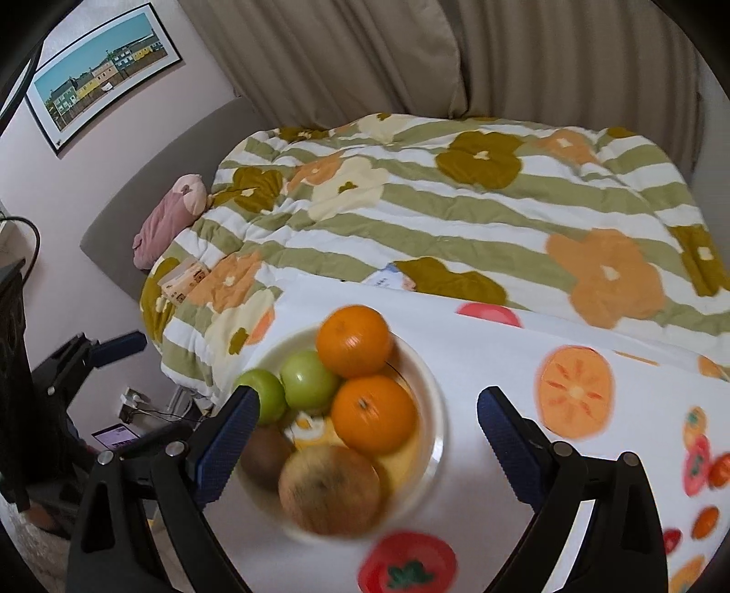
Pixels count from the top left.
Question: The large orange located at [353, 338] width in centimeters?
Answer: approx. 5.6 cm

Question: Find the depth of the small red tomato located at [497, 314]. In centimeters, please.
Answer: approx. 26.1 cm

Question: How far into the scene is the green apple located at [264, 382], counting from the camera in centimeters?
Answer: approx. 22.6 cm

